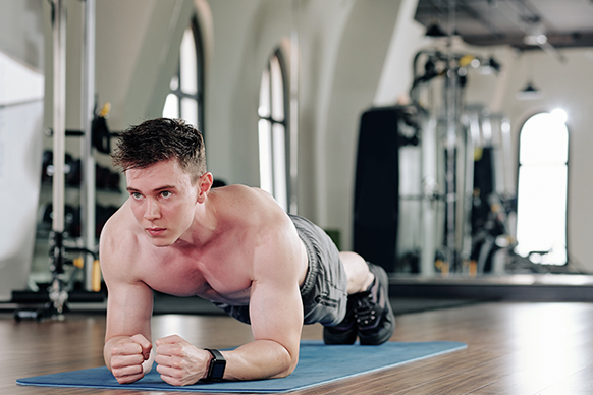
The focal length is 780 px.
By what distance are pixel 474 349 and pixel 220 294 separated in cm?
122

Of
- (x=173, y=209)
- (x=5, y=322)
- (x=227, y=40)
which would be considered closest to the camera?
(x=173, y=209)

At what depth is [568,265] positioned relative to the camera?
248 inches

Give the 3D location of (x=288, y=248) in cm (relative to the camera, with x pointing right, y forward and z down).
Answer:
(-2, 204, 13)

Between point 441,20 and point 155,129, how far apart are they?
5.92m

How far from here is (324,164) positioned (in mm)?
7512

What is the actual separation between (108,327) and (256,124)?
4.81 meters

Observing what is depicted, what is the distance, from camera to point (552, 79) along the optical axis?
6549 millimetres

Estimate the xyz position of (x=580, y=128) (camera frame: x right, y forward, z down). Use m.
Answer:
(2.30, 6.32, -0.56)

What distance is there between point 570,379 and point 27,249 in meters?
3.67

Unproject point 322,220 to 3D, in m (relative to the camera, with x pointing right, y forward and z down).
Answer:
(0.25, 7.47, 0.22)

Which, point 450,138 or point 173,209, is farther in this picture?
point 450,138

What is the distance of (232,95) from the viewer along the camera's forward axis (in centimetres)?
647

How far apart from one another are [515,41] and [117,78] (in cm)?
373

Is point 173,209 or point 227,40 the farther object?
point 227,40

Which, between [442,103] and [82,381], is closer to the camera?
[82,381]

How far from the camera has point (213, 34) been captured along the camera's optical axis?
20.6 feet

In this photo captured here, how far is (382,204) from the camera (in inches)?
279

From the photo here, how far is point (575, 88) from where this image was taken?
6.49 m

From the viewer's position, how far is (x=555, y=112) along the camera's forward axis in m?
6.44

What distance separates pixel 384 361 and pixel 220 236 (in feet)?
2.58

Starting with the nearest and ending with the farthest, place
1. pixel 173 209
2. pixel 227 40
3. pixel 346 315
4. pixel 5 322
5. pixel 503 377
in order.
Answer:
pixel 173 209, pixel 503 377, pixel 346 315, pixel 5 322, pixel 227 40

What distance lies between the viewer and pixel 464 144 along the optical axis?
7.03 m
